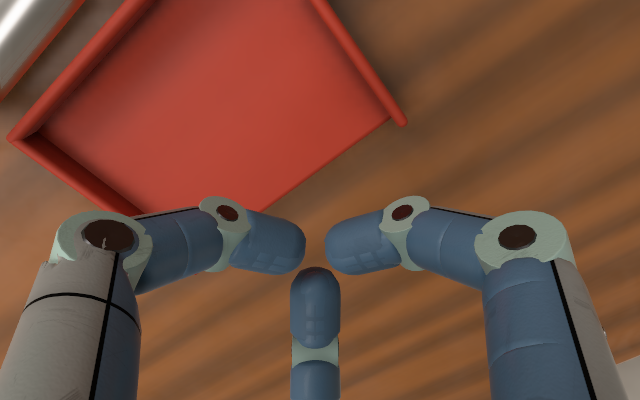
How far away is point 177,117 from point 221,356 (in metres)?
0.217

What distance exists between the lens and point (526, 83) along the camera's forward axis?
198mm

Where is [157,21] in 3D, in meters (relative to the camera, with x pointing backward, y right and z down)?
(-0.166, -0.075, -0.083)

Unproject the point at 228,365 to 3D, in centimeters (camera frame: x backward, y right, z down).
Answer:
(-31.8, -8.1, 14.7)

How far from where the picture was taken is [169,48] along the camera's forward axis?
17.2 centimetres

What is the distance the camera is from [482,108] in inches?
8.03

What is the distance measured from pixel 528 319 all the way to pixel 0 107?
25.3cm

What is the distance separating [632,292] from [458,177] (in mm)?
202

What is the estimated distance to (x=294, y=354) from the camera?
0.124 metres

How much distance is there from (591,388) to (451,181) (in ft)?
0.621

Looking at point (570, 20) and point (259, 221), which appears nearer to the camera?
point (259, 221)

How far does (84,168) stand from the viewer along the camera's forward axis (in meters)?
0.202

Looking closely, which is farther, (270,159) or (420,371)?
(420,371)

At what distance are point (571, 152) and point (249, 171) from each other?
198 millimetres

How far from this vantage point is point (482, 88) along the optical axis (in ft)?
0.649

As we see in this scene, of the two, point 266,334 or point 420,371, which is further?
point 420,371

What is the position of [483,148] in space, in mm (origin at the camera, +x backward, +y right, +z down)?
(-217, 99, -31)

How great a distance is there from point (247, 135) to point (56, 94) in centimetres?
9.0

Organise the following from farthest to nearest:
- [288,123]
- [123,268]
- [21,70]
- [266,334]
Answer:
[266,334] → [288,123] → [21,70] → [123,268]

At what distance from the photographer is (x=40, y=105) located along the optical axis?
170 millimetres

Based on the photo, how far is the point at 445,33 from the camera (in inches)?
7.17

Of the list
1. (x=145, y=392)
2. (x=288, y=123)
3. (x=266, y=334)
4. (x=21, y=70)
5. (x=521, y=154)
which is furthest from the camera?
(x=145, y=392)

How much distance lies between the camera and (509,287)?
67mm
